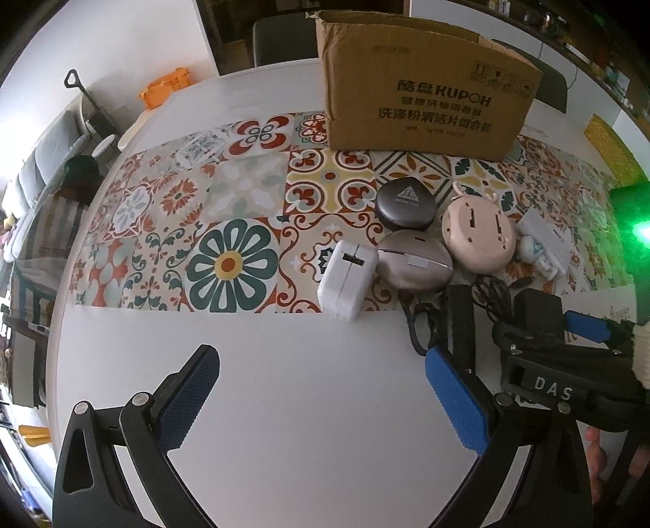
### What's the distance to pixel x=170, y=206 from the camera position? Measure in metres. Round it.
0.25 metres or so.

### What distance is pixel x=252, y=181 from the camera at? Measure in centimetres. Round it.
I'd say 25 centimetres.

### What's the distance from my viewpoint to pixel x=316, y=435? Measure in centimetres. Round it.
About 15 centimetres.

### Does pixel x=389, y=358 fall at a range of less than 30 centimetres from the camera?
Yes

